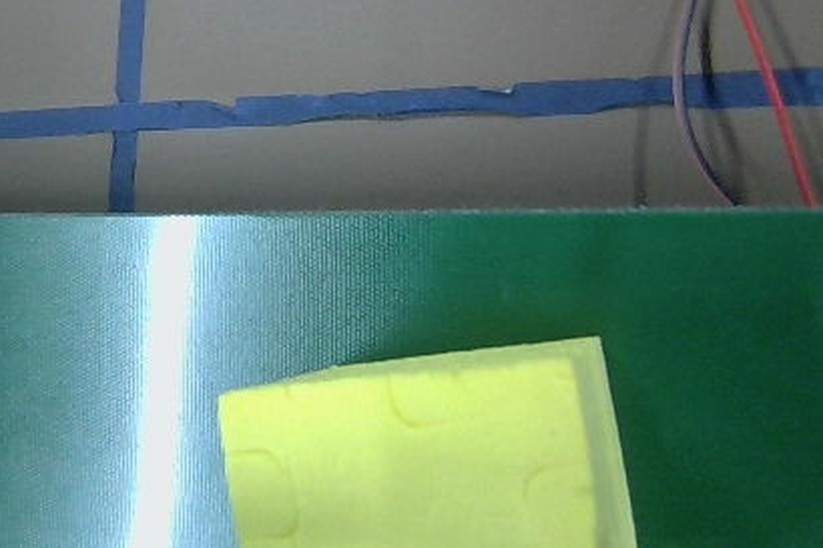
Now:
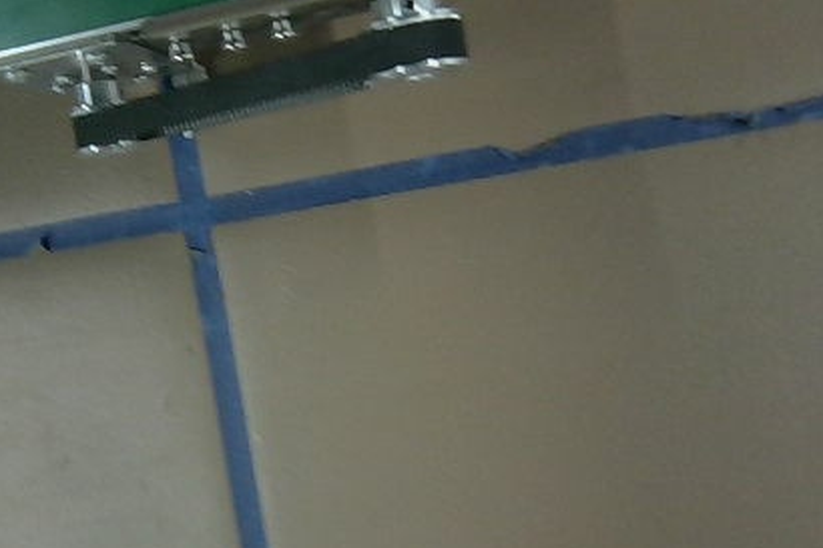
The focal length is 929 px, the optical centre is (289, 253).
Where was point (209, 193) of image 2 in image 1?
out of view
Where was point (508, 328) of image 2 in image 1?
out of view
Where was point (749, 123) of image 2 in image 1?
out of view
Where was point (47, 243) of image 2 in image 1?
out of view
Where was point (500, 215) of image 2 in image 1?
out of view
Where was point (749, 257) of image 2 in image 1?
out of view
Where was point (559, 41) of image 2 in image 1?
out of view
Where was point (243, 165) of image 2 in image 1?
out of view
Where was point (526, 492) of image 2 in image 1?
out of view
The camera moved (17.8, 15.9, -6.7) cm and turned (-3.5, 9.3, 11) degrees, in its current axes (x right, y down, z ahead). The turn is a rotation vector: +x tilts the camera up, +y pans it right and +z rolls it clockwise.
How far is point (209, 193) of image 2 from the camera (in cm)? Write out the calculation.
In image 1: out of view, so can't triangulate
Depth by eye ≈ 32.6 cm
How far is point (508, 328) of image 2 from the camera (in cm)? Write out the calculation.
In image 1: out of view, so can't triangulate
Depth by eye ≈ 30.7 cm
